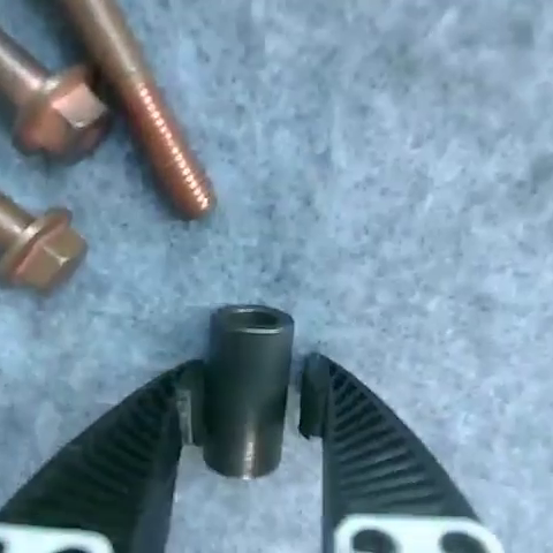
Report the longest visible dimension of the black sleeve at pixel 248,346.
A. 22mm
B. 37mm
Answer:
B. 37mm
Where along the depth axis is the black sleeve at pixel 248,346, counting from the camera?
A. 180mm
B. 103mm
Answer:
B. 103mm
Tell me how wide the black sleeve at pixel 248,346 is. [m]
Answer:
0.018m
